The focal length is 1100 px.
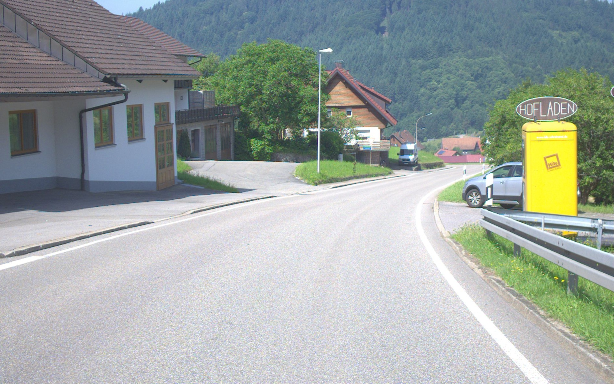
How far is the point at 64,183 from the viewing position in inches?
1567

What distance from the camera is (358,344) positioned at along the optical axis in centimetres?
949

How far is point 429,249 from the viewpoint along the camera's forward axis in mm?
20058

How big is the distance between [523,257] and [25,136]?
24780 millimetres

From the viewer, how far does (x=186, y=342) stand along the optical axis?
9538mm

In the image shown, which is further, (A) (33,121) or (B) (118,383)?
(A) (33,121)

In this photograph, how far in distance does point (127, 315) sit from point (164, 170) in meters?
37.3

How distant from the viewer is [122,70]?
130 feet

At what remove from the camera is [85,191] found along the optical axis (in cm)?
3915

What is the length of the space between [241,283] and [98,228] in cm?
1021

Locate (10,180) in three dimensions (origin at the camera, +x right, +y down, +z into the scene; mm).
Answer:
(-9432, -250, 35119)

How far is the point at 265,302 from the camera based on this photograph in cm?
1230

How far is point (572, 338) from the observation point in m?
9.44

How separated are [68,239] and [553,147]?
31.5 feet

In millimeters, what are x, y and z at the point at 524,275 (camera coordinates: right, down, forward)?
(2659, 1054, 13280)

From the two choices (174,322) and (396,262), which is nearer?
(174,322)

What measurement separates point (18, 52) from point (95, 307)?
83.1 ft

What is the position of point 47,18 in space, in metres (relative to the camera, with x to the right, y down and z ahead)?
(-9.40, -6.15, 39.98)

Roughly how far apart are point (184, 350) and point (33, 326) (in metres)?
1.94

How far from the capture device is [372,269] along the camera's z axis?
1618cm

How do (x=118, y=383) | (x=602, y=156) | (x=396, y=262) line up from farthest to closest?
(x=602, y=156) > (x=396, y=262) > (x=118, y=383)

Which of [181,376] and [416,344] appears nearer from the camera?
[181,376]

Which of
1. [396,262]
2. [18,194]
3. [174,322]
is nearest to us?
[174,322]
